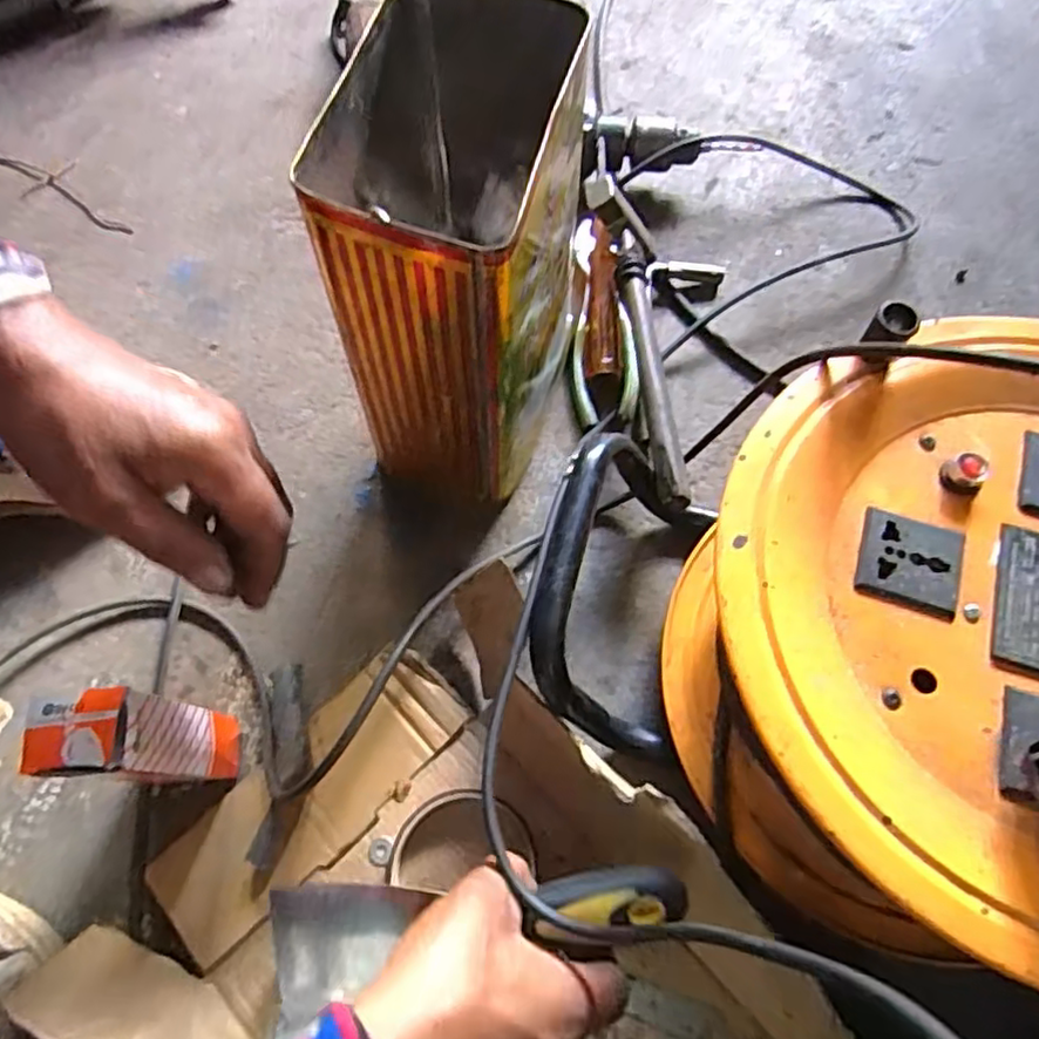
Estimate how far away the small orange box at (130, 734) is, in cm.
39.8
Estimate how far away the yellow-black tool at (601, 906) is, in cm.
36.3
